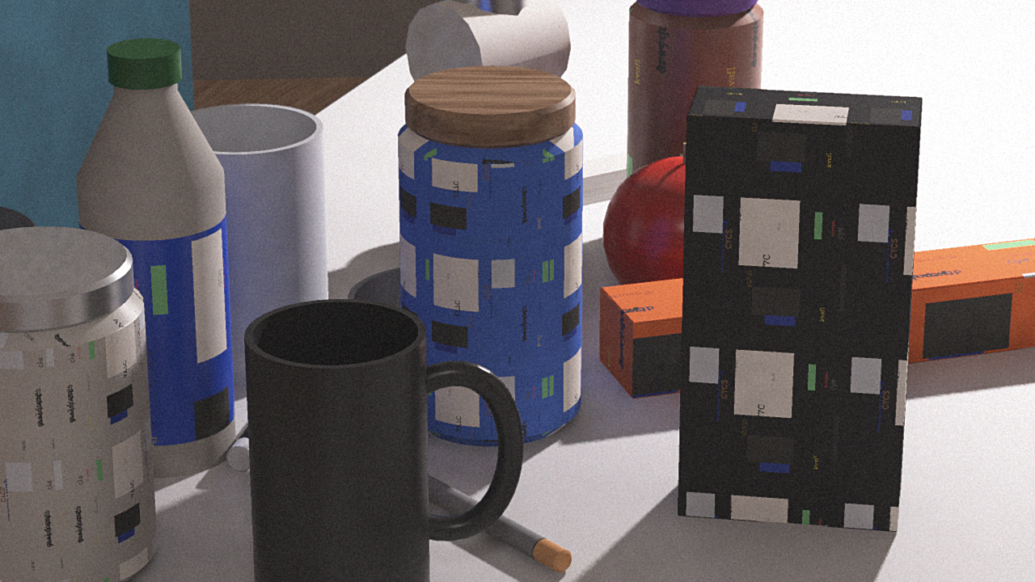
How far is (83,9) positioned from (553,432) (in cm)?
96.1

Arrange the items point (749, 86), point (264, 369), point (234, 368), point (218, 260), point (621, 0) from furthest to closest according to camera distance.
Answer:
point (621, 0) → point (749, 86) → point (234, 368) → point (218, 260) → point (264, 369)

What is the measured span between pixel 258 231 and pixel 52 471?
22.2cm

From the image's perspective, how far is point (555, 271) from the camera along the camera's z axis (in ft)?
3.746

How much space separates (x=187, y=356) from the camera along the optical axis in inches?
44.16

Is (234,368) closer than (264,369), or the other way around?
(264,369)

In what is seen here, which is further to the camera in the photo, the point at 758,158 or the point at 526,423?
the point at 526,423

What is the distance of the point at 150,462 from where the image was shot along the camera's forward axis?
1.049 metres

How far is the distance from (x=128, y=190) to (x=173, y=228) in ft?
0.079

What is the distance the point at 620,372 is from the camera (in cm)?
122.4

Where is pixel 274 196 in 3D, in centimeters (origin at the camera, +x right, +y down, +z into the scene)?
(-10.8, -4.2, 119.7)

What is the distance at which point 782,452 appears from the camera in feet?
3.559

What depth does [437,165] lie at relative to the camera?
44.07 inches

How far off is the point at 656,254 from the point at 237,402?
8.38 inches

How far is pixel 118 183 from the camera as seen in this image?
109.4cm

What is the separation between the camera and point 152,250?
1.100 metres

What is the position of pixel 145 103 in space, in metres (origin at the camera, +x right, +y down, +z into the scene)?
(-0.152, -0.076, 1.095)
